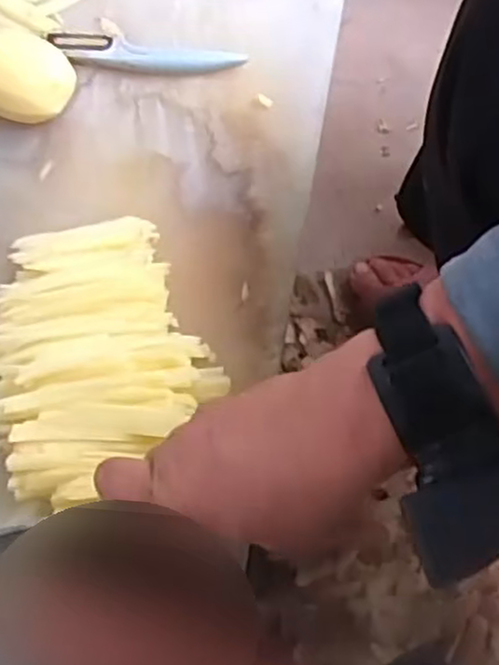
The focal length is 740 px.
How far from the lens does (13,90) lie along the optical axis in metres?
0.50

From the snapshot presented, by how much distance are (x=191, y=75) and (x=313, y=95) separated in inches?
3.61

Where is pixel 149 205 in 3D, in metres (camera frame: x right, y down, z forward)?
(-0.068, -0.087, 0.509)

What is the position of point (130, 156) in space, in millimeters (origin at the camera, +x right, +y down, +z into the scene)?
(-84, -125, 524)

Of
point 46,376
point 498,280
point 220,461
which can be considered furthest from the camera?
point 46,376

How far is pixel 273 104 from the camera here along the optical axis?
534 mm

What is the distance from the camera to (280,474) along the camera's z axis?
0.29 metres

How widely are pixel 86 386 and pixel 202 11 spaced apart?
31.4 centimetres

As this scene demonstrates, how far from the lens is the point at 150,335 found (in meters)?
0.44

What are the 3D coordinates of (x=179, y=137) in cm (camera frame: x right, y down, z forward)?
(-5.0, -13.9, 52.8)

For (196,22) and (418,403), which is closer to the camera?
(418,403)

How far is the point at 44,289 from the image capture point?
0.46 meters

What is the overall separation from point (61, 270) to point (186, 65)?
190mm

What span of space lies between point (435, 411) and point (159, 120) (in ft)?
1.13

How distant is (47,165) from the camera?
52.1 cm

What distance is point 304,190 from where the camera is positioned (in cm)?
50.6

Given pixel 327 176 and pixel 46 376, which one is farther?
pixel 327 176

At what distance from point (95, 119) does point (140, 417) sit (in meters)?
0.24

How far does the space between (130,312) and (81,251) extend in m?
0.06

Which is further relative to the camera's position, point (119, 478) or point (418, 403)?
point (119, 478)

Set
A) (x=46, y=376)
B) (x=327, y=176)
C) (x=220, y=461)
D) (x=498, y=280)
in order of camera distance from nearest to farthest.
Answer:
(x=498, y=280), (x=220, y=461), (x=46, y=376), (x=327, y=176)

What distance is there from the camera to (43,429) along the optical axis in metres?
0.42

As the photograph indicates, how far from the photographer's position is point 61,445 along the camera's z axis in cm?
41.9
